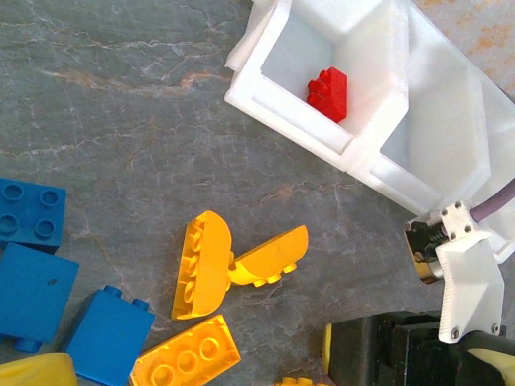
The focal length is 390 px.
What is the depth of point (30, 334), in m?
0.17
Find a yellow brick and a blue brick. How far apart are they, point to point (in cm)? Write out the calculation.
Yellow brick: at (177, 367), depth: about 22.0 cm
Blue brick: at (27, 295), depth: about 17.2 cm
Difference across the image: about 7.5 cm
Depth difference = 22.0 - 17.2 = 4.8 cm
Total distance = sqrt(difference across the image^2 + depth difference^2) = sqrt(7.5^2 + 4.8^2) = 8.9 cm
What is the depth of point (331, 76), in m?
0.35
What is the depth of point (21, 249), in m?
0.17
